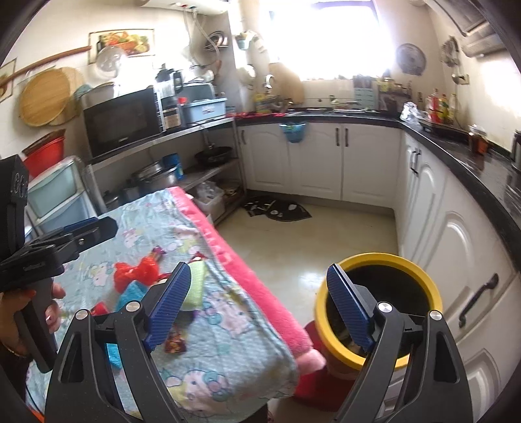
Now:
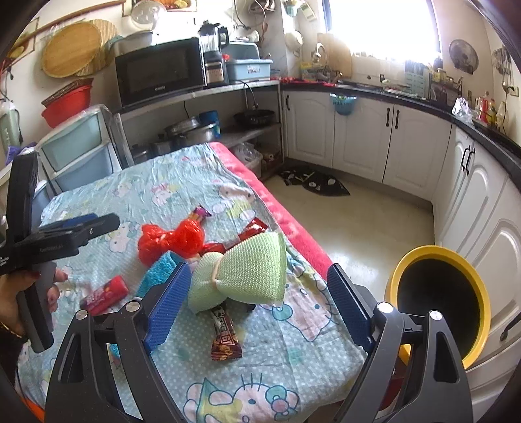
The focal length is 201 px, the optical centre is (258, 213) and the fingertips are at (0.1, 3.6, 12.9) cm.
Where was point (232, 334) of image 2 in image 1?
[178, 335]
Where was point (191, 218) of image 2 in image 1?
[151, 256]
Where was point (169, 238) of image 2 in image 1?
[135, 272]
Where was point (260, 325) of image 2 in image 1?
[199, 328]
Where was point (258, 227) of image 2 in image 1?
[199, 259]
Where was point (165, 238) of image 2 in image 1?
[132, 272]
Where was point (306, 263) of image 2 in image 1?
[234, 282]
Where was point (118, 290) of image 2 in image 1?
[101, 312]
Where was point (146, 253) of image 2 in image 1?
[119, 284]
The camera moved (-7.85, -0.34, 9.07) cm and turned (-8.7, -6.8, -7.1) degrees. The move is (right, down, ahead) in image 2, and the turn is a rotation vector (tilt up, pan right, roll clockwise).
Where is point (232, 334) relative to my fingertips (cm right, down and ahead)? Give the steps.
Match in image 1: (178, 335)
Lens distortion: too large to triangulate
Depth by eye ≈ 18.6 cm
Right of the camera ≈ -2.9 cm
Down from the camera ≈ 13.0 cm
Offset = (right, down, depth) - fingertips = (-2.9, 13.0, 18.6) - (0.1, 3.6, 12.9) = (-3.0, 9.4, 5.7) cm
Between the fingers? no
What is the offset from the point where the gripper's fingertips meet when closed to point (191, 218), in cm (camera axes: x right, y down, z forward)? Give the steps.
Match in image 1: (151, 256)
Lens distortion: too large to triangulate
Depth by eye ≈ 32.9 cm
Right of the camera ≈ -11.5 cm
Down from the camera ≈ 0.9 cm
Offset = (right, down, depth) - fingertips = (-11.5, 0.9, 32.9) - (0.1, 3.6, 12.9) = (-11.6, -2.7, 20.0) cm
Between the fingers? no
